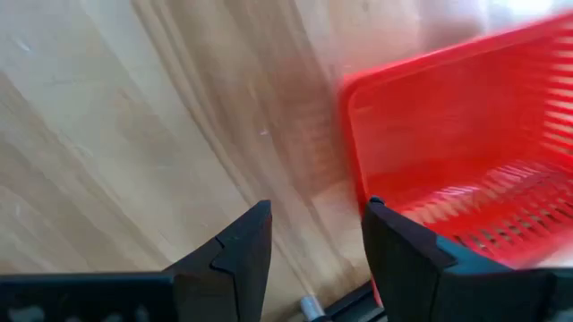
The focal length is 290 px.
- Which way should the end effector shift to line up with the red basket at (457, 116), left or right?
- right
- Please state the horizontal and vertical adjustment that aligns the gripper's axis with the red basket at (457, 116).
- right: 90 millimeters, up: 20 millimeters
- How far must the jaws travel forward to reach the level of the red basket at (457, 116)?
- approx. 78 millimeters
